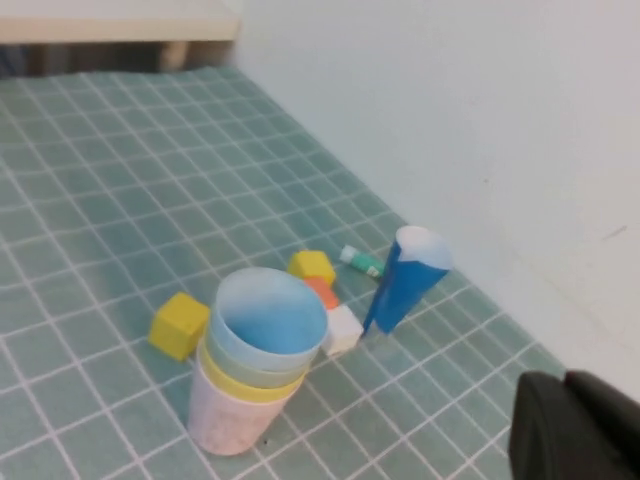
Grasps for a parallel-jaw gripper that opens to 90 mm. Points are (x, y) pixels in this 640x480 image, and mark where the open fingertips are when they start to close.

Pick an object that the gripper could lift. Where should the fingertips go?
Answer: [[194, 321], [316, 375]]

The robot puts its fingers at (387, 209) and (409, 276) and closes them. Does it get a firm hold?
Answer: No

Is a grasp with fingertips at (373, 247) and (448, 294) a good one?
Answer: Yes

